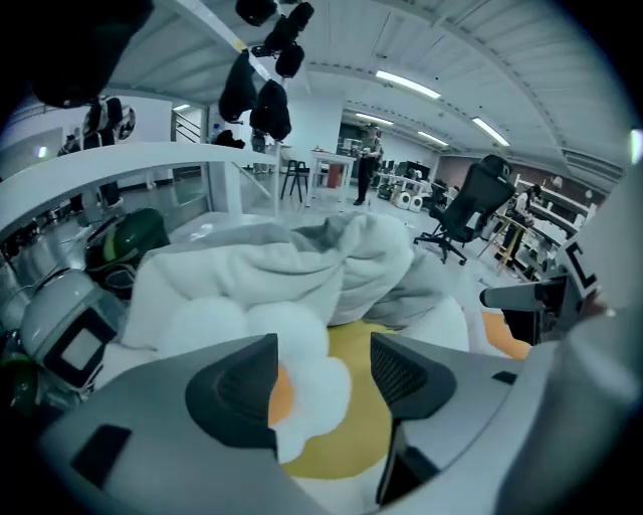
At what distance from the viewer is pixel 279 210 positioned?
1.868 m

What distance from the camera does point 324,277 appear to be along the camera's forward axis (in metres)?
0.267

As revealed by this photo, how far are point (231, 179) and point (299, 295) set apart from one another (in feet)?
4.325

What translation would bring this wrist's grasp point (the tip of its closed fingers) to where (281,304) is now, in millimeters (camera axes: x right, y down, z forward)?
(-79, 19, 128)

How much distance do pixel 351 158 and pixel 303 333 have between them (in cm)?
217.6

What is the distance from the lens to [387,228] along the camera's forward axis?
0.928 ft

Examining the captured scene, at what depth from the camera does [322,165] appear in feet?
12.977

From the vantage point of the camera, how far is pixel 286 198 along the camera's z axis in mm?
2443

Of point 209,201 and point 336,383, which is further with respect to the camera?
point 209,201

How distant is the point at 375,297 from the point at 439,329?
262 mm

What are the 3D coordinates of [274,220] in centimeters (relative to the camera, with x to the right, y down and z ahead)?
(-37.8, -29.6, 109.3)

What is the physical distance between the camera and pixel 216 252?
22.1 centimetres

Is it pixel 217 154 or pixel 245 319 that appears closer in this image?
pixel 245 319

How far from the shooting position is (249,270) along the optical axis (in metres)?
0.232

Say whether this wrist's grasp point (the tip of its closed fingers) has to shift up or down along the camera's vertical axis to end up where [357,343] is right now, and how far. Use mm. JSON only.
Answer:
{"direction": "down", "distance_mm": 159}

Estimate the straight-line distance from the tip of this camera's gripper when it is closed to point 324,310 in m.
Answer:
0.184

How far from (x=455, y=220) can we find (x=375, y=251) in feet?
4.655

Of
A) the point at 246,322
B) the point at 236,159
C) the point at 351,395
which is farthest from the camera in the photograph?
the point at 236,159

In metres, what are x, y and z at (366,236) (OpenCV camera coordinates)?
(0.077, -0.044, 0.279)

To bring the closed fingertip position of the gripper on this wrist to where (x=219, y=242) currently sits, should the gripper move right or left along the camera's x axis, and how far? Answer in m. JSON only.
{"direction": "left", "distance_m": 0.196}

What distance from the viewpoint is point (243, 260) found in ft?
0.769

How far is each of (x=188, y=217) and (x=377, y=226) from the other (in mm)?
1289

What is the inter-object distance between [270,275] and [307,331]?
0.112 metres

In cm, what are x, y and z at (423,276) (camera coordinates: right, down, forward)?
(27.3, 4.5, 38.0)

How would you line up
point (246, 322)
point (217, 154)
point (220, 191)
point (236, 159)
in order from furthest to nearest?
point (220, 191), point (236, 159), point (217, 154), point (246, 322)

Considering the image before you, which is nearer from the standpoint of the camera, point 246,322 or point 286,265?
point 246,322

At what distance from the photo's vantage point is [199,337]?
158mm
